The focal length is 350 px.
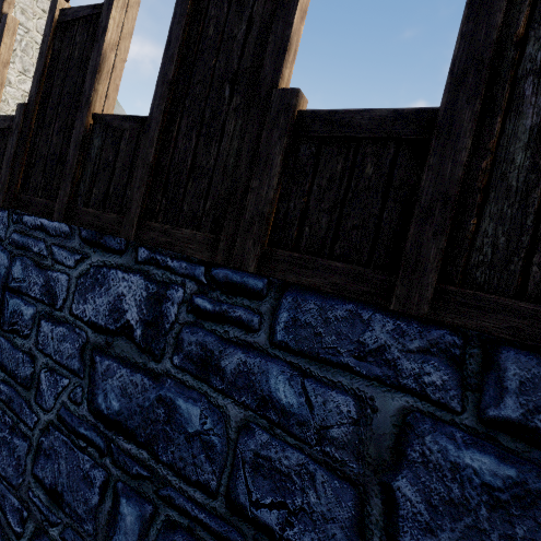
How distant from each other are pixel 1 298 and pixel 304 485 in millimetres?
3483

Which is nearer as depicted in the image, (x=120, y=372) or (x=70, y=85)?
(x=120, y=372)

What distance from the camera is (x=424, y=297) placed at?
5.46 feet

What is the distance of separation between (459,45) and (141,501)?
3.29 metres

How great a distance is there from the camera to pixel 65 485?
276 centimetres

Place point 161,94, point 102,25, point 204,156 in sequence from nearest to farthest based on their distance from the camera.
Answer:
1. point 204,156
2. point 161,94
3. point 102,25

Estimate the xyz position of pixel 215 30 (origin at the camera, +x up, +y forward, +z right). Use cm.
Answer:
(172, 245, -40)

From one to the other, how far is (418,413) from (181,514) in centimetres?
163

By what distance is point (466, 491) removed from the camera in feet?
5.27

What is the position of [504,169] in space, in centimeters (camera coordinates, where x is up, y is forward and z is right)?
(45, 162, 103)

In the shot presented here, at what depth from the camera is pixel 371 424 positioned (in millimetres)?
1801

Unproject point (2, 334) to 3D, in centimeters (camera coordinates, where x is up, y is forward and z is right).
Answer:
(-66, 340, -274)

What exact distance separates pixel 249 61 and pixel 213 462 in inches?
102

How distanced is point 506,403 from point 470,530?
0.57m

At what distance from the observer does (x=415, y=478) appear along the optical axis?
1.69 metres

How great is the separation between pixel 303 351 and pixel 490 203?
1.16 meters

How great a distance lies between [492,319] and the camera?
61.7 inches

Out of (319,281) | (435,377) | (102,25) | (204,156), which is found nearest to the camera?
(435,377)

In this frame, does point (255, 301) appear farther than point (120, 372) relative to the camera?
No

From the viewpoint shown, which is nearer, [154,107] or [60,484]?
[154,107]

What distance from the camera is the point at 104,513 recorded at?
8.34ft

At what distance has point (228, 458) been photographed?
213 cm

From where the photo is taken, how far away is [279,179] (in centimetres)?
207
